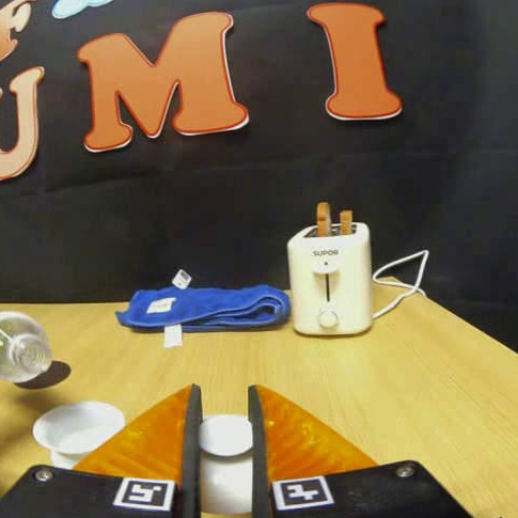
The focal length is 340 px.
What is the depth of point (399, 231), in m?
0.611
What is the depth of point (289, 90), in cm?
59.2
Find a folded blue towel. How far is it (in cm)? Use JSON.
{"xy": [201, 307], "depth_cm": 59.9}
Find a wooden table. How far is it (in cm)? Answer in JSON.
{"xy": [441, 401], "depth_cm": 24.6}
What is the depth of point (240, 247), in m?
0.693
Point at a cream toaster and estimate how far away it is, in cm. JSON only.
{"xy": [329, 278], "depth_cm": 44.2}
